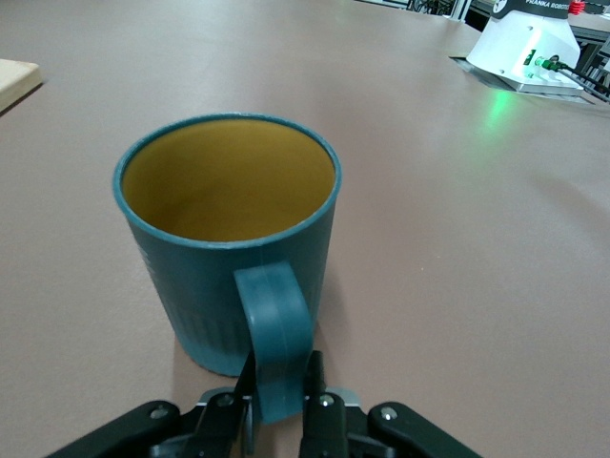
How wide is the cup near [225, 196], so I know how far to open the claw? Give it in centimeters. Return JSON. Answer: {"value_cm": 6.6}
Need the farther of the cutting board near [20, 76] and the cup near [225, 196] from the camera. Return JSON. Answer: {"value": "cutting board"}
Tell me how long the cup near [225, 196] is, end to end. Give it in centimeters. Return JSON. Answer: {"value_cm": 10.7}
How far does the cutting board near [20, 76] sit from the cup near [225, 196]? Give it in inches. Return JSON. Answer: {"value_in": 12.9}
